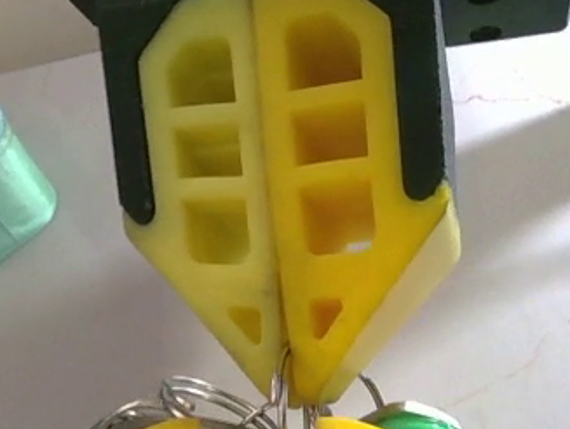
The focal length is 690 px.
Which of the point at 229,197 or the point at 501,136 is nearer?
the point at 229,197

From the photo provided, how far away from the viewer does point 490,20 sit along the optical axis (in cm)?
14.4

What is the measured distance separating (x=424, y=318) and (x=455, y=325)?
1.7 centimetres

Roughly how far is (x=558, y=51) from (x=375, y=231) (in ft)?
1.45

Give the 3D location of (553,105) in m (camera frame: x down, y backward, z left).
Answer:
(-0.071, -0.452, -0.174)

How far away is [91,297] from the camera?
1.474 ft

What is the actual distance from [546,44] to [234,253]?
0.46 metres

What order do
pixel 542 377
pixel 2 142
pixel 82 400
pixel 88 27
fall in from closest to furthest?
1. pixel 542 377
2. pixel 82 400
3. pixel 2 142
4. pixel 88 27

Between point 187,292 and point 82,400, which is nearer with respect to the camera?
point 187,292

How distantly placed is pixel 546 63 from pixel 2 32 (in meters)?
0.63

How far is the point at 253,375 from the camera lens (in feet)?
0.34

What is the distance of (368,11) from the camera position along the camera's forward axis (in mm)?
94

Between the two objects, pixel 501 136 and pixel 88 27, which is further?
pixel 88 27

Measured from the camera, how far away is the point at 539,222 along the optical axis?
1.276 feet

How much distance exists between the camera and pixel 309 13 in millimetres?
96

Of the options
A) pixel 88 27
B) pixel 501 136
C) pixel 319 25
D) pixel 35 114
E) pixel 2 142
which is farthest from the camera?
pixel 88 27

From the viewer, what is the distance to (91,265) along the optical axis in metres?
0.47

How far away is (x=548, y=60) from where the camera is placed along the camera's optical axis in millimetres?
487

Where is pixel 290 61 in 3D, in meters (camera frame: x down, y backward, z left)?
(-0.022, -0.099, -0.001)

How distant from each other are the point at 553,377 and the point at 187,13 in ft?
0.92

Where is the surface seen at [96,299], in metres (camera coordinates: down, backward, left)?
(0.056, -0.446, 0.124)

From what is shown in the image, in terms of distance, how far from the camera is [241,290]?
4.05 inches

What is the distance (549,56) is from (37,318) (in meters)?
0.40
